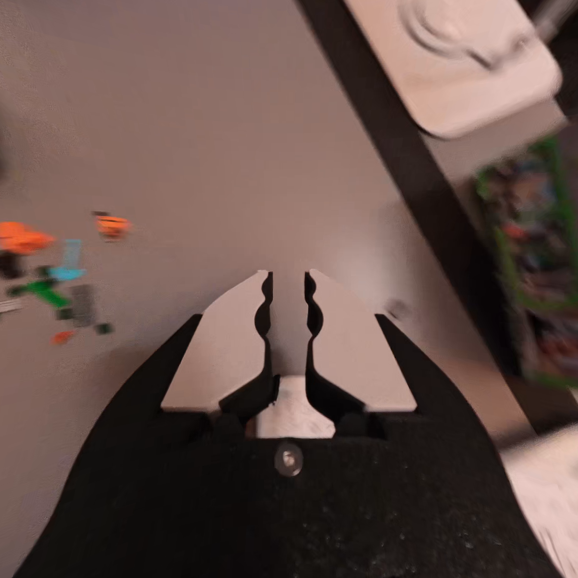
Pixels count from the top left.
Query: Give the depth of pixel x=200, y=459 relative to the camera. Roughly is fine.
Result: Roughly 5 centimeters.
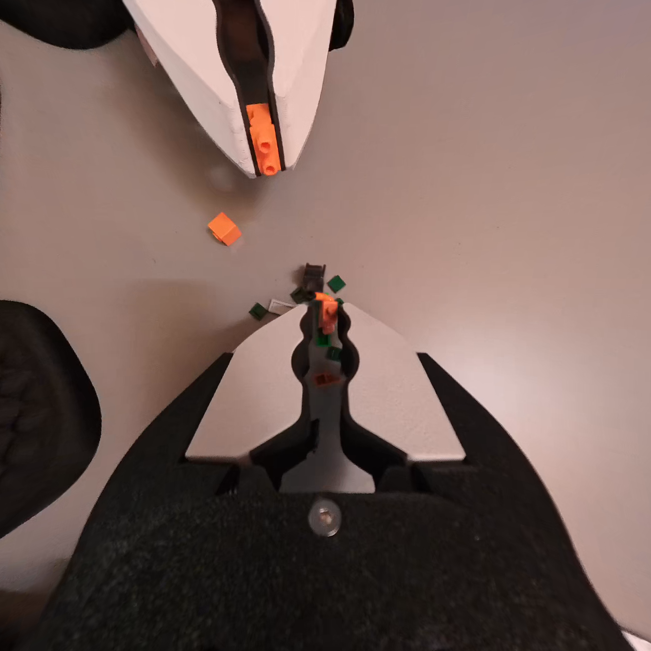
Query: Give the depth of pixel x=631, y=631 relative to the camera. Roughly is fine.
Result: Roughly 14 centimeters.
